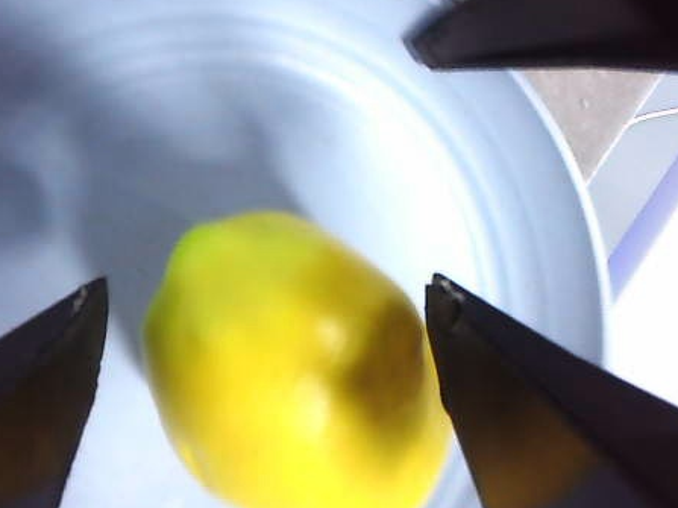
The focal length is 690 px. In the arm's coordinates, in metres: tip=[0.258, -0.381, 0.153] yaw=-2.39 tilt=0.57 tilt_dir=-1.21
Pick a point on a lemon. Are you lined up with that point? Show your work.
Lemon: at (296, 363)
Spot straight below the gripper: (268, 299)
Error right in the image ≈ 0.003 m
Error up in the image ≈ -0.011 m
Image right, in the arm's axes = (cos(yaw), sin(yaw)) = (cos(-2.39), sin(-2.39)) = (-0.731, -0.683)
Image up, in the arm's axes = (-sin(yaw), cos(yaw)) = (0.683, -0.731)
Move = error right * image right + error up * image up = 0.003 * (-0.731, -0.683) + (-0.011) * (0.683, -0.731) = (-0.010, 0.006) m
Target = tip + move = (0.258, -0.381) + (-0.010, 0.006) = (0.248, -0.375) m
Distance to move = sqrt((-0.010)^2 + 0.006^2) = 0.012 m
Lined up (within 0.02 m)? 0.012 < 0.02, so yes
